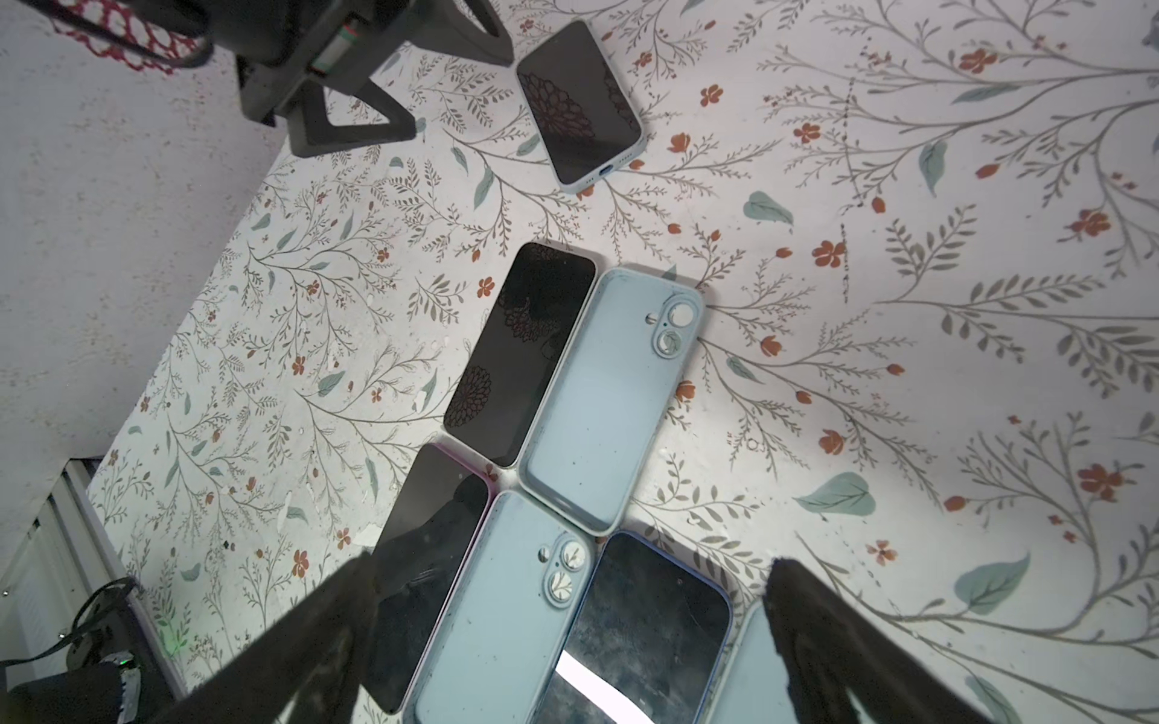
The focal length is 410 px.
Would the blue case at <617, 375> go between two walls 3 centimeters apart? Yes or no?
no
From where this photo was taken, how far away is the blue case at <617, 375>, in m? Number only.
0.263
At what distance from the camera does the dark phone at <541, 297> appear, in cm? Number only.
29.3
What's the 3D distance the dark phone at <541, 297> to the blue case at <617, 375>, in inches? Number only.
3.1
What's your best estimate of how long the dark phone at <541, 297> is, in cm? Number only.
14.5
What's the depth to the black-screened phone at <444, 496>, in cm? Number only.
27.6
